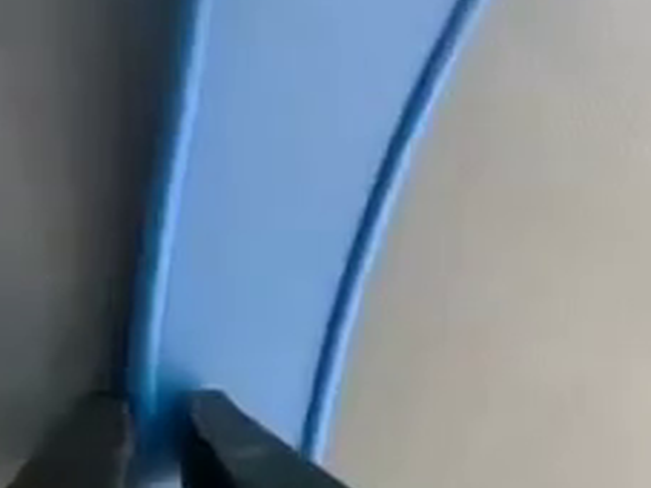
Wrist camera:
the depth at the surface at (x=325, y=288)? I'd estimate 0.121 m.
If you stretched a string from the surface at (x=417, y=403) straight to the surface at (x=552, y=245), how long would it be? It comes to 0.029 m.
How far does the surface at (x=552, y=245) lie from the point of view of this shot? I'd estimate 0.143 m.
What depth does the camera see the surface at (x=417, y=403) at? Depth: 0.136 m.
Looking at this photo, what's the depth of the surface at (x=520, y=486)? Estimated at 0.154 m.
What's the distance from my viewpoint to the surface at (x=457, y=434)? Somewhere near 0.143 m.
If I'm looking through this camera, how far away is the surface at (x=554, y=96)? It's roughly 0.135 m from the lens.
